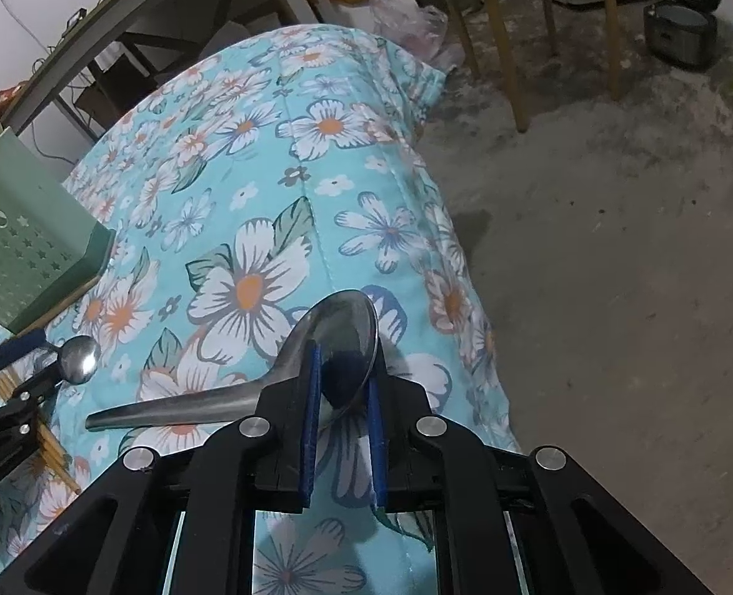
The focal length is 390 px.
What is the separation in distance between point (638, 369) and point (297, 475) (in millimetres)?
623

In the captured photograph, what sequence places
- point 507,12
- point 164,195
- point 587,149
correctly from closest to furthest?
point 164,195 → point 587,149 → point 507,12

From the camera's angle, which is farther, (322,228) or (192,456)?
(322,228)

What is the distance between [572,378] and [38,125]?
79.71 inches

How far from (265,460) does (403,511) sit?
30mm

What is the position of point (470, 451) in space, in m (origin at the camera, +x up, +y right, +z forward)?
(-0.032, 0.021, 0.073)

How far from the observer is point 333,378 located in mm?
115

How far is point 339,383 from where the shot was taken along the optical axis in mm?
113

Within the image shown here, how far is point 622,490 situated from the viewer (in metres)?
0.420

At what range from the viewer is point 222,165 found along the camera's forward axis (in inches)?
8.95

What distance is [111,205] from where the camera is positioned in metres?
0.312

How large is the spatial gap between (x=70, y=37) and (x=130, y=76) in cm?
121.7

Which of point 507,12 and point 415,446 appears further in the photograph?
point 507,12

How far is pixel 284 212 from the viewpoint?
0.581ft

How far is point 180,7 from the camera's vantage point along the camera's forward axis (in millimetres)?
1168

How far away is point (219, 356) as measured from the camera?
0.492 ft

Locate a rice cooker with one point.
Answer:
[682,18]

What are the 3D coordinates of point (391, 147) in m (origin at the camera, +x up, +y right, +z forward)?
(0.092, 0.016, 0.224)
